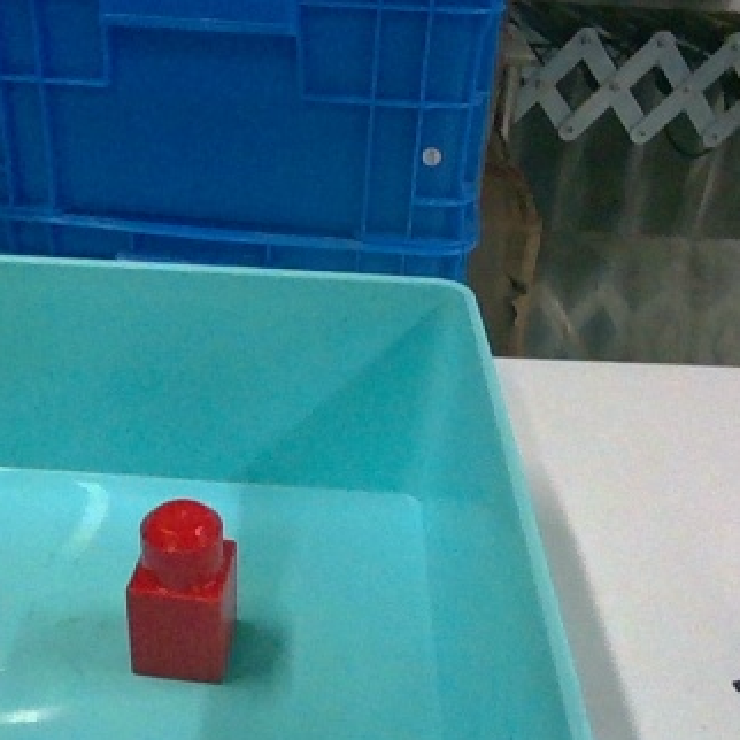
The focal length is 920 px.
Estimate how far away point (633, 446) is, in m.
0.44
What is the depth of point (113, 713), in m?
0.29
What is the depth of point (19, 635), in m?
0.32
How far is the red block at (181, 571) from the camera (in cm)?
31.2
